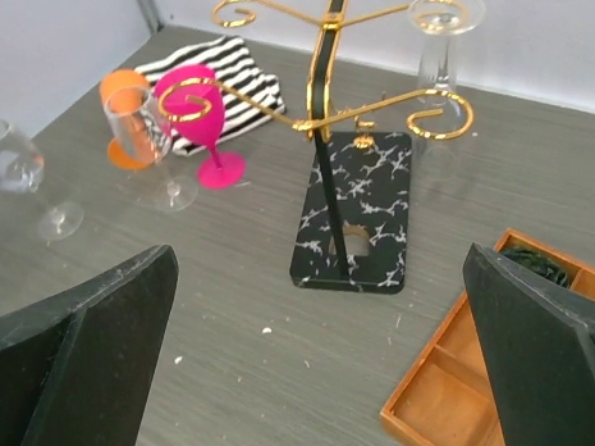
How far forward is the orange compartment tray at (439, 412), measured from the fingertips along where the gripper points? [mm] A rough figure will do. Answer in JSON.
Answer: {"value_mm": 74}
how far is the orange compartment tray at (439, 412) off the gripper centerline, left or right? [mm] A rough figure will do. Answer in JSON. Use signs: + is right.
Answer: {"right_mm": 117}
